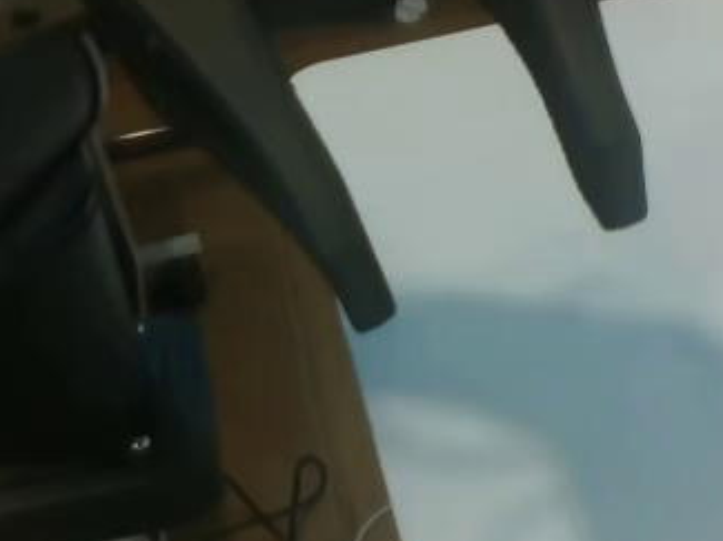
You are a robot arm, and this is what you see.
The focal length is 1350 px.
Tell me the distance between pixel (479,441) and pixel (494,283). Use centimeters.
10.2
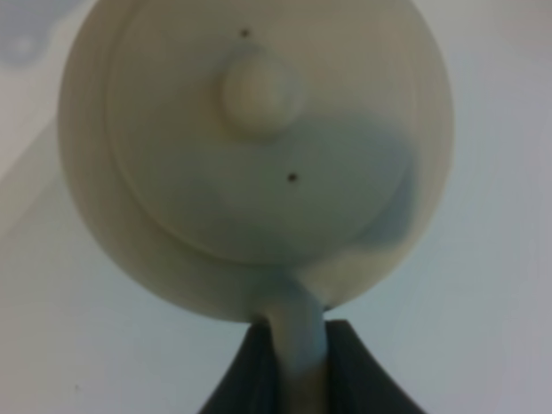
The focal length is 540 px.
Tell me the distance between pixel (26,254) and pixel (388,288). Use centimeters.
21.9
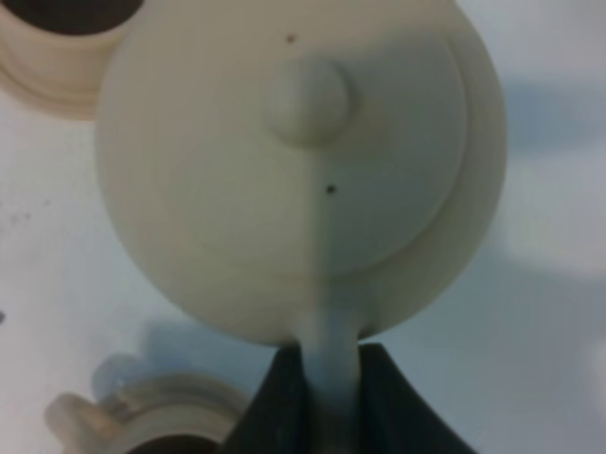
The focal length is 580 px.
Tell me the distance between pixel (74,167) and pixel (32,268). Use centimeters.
3.8
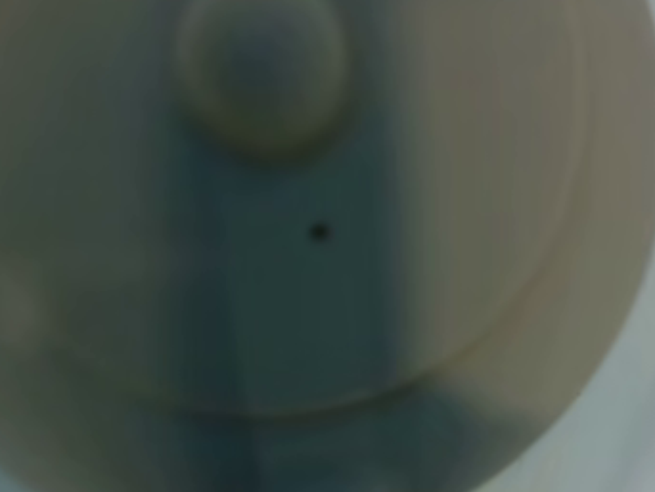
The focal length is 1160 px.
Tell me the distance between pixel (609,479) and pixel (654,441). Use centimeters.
1.9
